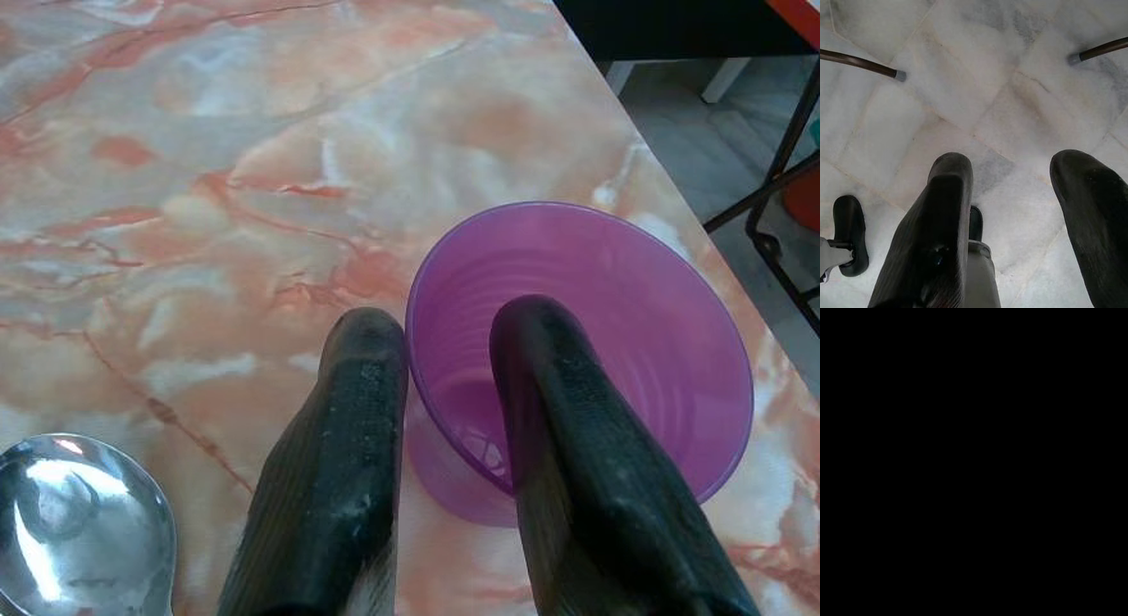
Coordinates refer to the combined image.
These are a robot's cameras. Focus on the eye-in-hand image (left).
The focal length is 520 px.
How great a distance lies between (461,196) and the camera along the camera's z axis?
24.4 cm

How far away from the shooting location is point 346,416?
2.58 inches

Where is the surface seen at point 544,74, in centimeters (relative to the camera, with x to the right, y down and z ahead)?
(7.7, -13.5, 30.7)

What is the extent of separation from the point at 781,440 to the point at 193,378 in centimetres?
21.9

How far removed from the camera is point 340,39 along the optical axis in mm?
302

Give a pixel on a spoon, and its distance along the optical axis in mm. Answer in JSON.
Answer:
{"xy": [75, 513], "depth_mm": 138}

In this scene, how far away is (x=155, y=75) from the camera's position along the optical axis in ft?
0.88

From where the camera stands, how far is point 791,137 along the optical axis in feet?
2.80

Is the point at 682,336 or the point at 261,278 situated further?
the point at 261,278

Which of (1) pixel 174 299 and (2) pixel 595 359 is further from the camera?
(1) pixel 174 299

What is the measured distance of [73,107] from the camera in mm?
249

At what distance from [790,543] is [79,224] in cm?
29.2

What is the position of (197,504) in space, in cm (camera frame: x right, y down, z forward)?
(-6.8, 6.2, 16.1)

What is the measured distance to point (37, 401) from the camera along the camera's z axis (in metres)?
0.17

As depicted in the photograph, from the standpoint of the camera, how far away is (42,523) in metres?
0.14

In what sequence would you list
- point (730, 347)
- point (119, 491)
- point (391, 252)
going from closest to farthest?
point (730, 347), point (119, 491), point (391, 252)

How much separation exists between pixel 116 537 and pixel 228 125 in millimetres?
190

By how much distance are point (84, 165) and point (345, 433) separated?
0.23 meters
